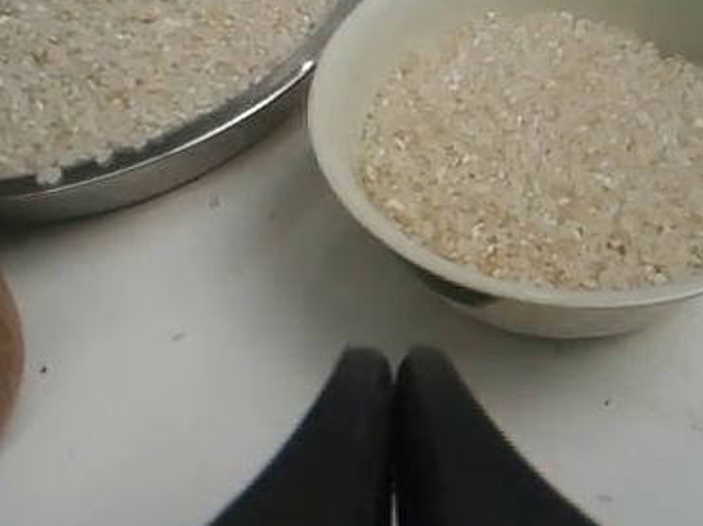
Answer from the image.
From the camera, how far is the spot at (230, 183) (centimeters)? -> Approx. 29.4 cm.
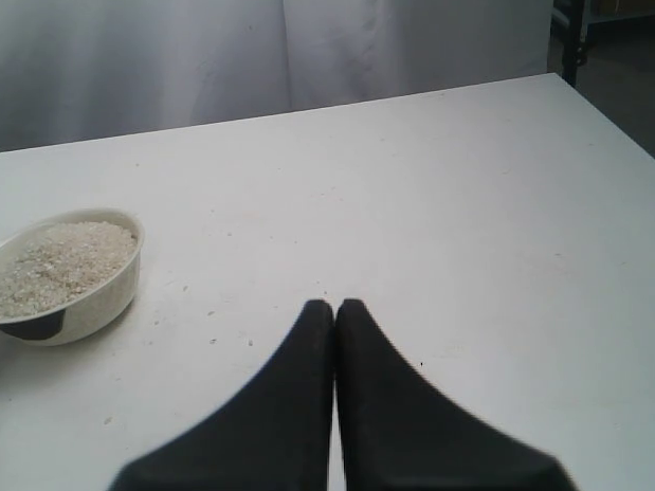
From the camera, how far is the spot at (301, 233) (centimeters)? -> Approx. 45.4 cm.
